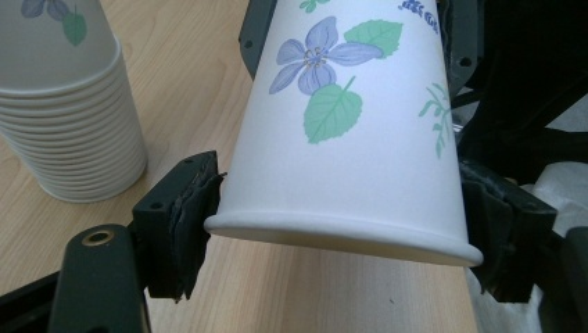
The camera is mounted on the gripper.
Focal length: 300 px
**Question:** What's the camera depth reading for the surface at 107,75?
**Answer:** Approx. 0.158 meters

**Question:** What's the as-the-crow-flies distance from the surface at 125,77 to the surface at 140,226?
**Answer:** Approx. 0.147 meters

**Question:** i need the depth for the surface at 125,77
**Answer:** Approx. 0.177 meters

**Question:** Find the distance between the surface at 160,218 and the camera.
**Answer:** Approx. 0.065 meters

**Question:** For the surface at 10,156 and the surface at 140,226, whose distance to the camera is larger?
**Answer:** The surface at 10,156

**Question:** Looking at this photo, what's the depth of the surface at 573,138?
**Answer:** Approx. 0.347 meters

**Question:** how far away is the surface at 161,231 from the camera in this shot
**Answer:** Approx. 0.066 meters

**Question:** how far is the surface at 107,75 from the surface at 10,156 in real life
**Answer:** Approx. 0.131 meters

